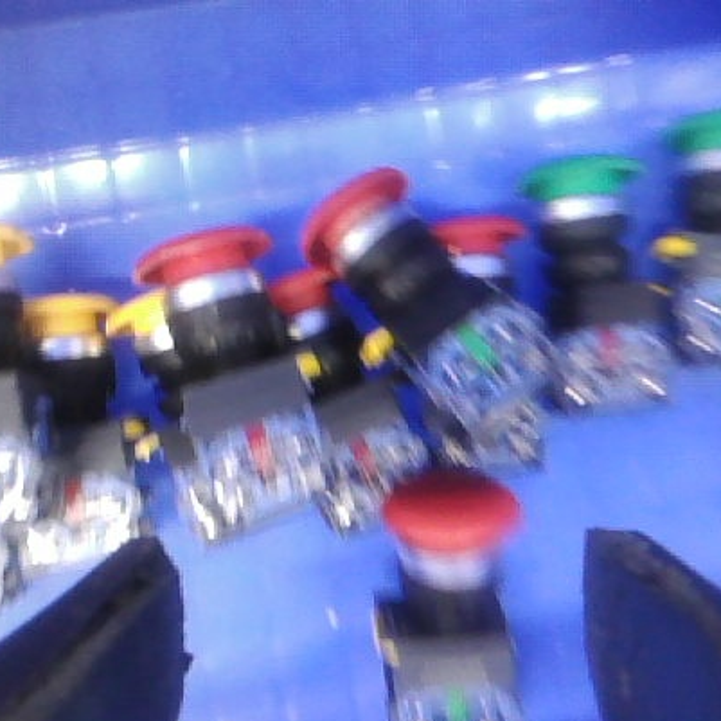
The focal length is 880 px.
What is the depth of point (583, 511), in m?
0.292
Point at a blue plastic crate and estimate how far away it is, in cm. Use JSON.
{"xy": [114, 126], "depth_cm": 29.3}
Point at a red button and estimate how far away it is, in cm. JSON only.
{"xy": [448, 511], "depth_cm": 23.6}
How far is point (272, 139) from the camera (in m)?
0.298
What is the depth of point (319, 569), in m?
0.285
